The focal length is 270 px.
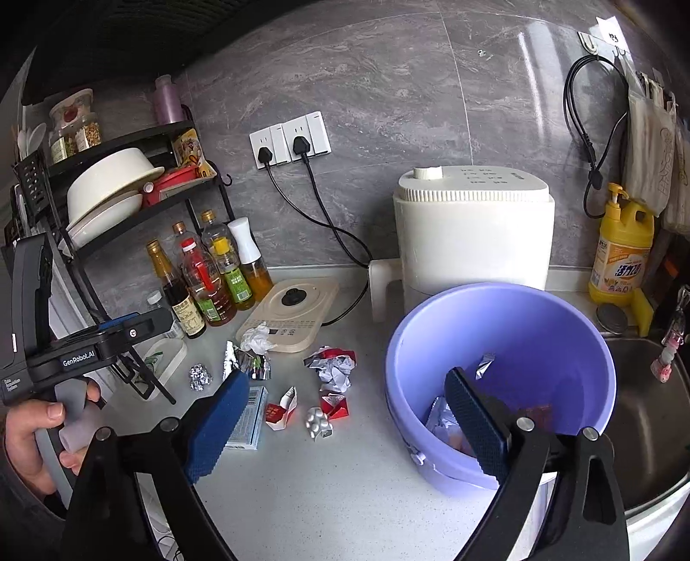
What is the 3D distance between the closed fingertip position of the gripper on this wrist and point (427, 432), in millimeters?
64

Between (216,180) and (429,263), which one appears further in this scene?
(216,180)

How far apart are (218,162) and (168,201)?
19.0cm

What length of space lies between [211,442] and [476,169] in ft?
1.359

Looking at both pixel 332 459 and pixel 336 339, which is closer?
pixel 332 459

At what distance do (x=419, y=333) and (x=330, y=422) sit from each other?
0.626 feet

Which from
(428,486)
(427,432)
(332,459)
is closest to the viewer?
(427,432)

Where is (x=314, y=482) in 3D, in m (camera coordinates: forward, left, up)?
(0.257, 0.036, -0.222)

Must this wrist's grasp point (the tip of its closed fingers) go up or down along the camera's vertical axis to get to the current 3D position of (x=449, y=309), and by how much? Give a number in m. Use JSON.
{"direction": "up", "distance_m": 0.024}

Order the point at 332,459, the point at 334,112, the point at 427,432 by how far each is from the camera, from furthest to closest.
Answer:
the point at 334,112
the point at 332,459
the point at 427,432

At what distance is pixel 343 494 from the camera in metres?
0.239

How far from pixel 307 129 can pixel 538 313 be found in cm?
47.9

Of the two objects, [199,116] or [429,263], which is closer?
[429,263]

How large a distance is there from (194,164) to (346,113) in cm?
38.9

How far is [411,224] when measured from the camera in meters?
0.268

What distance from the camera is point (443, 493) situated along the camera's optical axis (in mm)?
212

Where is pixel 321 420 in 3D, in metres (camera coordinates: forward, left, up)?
(0.315, 0.030, -0.160)

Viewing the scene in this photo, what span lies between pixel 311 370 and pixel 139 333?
30.4cm

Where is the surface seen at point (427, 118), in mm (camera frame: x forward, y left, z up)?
(363, -140, 304)

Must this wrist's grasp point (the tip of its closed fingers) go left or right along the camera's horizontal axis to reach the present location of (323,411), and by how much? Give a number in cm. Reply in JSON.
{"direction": "left", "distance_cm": 3.0}

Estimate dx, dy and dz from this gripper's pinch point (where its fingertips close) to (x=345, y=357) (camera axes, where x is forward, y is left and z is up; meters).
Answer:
(0.227, 0.000, -0.047)

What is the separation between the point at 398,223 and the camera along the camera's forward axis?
0.969 feet

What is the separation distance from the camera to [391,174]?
0.448 meters

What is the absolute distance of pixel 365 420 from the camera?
0.322 metres

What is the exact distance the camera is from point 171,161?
20.93 inches

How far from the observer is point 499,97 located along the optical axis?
29.2 cm

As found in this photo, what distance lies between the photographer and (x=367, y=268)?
0.563 m
